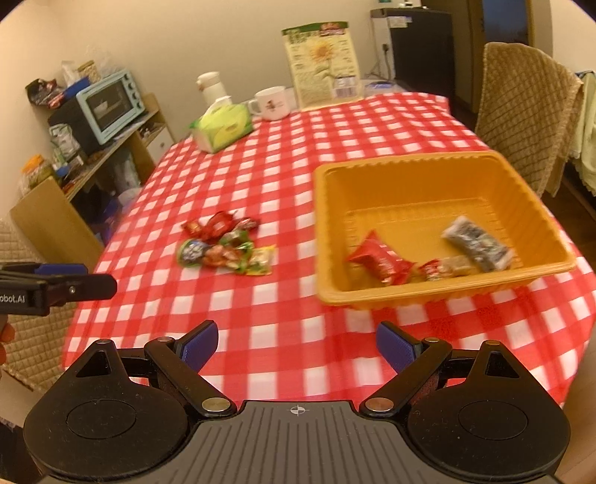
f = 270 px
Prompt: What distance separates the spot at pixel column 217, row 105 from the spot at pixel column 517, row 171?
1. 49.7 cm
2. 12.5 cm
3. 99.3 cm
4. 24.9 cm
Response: 3.

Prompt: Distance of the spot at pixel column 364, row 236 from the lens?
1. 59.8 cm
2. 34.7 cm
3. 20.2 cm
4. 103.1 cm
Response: 2.

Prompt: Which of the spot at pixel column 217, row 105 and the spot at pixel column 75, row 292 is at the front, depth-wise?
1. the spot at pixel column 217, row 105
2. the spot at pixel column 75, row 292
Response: 2.

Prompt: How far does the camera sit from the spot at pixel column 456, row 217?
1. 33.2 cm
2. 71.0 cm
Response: 1.

